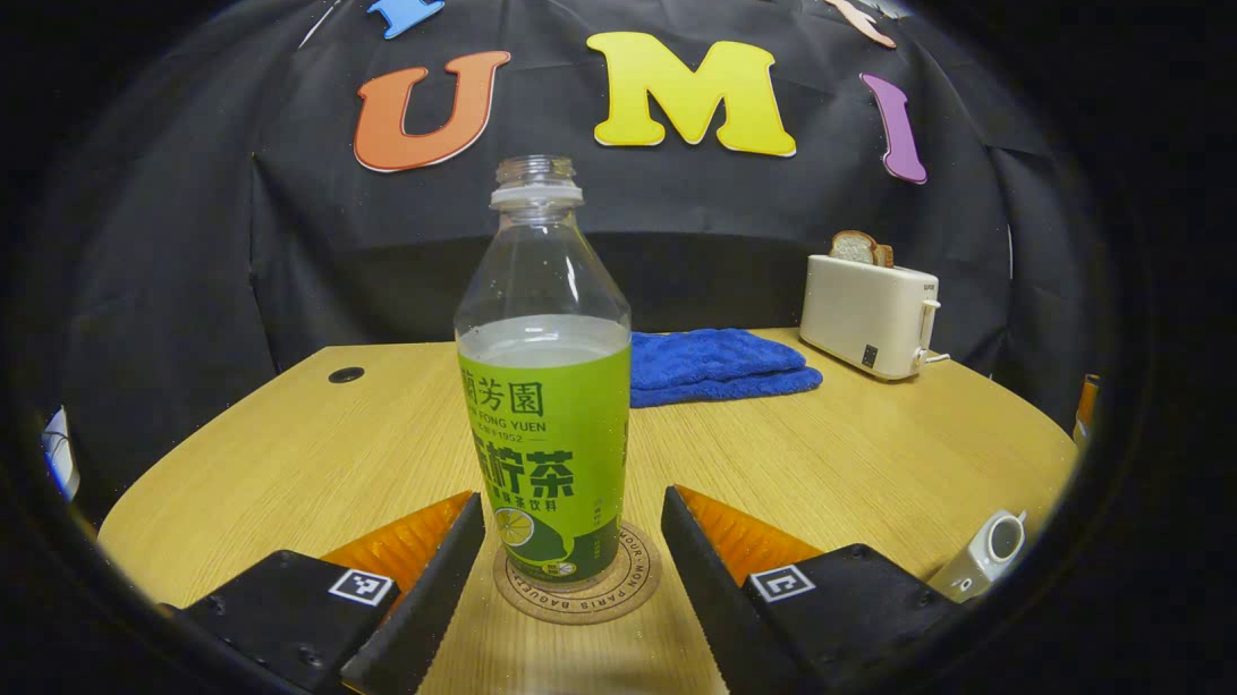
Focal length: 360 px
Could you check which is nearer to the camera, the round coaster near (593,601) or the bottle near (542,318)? the bottle
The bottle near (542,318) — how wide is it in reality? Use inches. 2.0 in
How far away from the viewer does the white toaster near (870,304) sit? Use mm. 328 mm
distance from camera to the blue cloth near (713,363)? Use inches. 14.1 in
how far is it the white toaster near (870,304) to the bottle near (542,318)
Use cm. 44.2 cm
